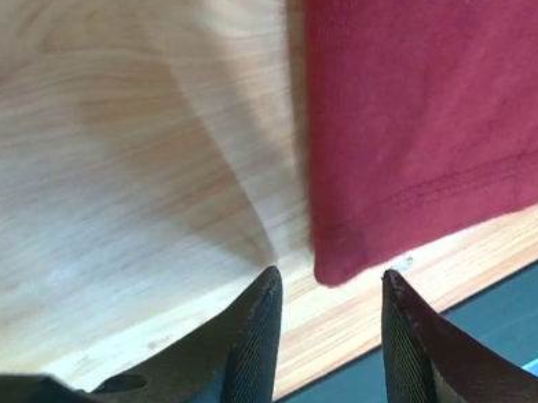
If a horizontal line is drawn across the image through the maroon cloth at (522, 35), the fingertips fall below it.
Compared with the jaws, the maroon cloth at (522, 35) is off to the right.
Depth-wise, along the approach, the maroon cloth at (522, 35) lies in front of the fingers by 1.2 in.
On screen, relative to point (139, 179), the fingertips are lower.
